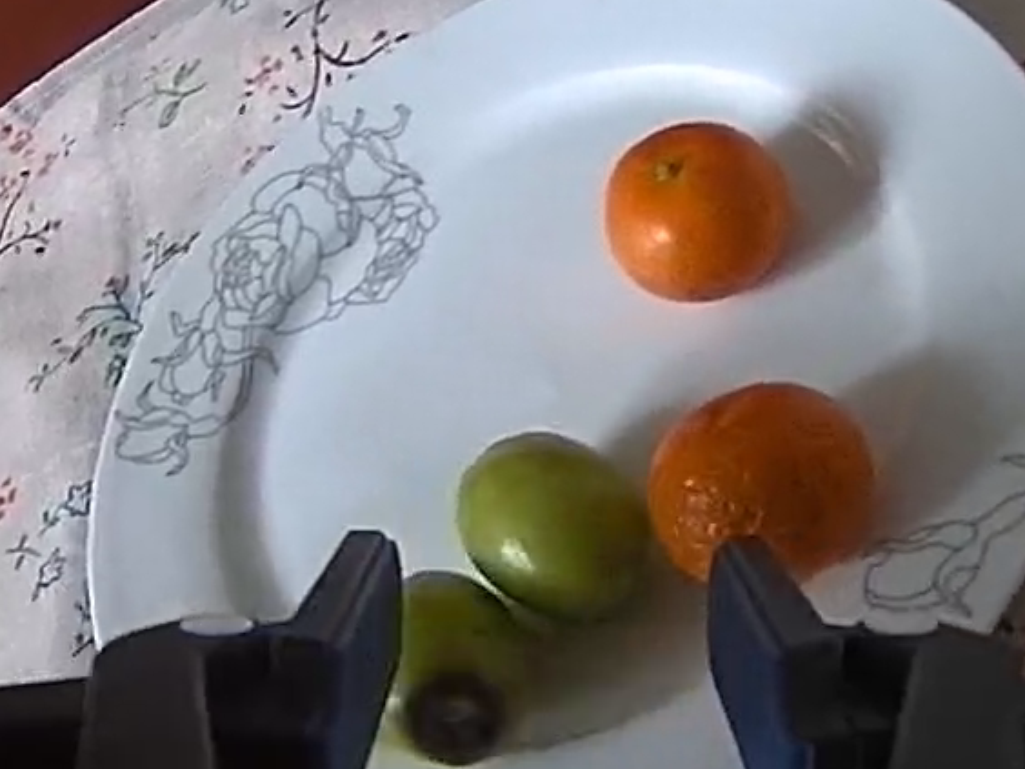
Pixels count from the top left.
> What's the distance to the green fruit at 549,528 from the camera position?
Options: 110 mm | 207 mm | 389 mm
207 mm
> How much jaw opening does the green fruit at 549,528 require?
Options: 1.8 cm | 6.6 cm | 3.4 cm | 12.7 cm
3.4 cm
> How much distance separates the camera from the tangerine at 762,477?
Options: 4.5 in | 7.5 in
7.5 in
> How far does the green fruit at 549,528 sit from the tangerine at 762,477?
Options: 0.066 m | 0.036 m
0.036 m
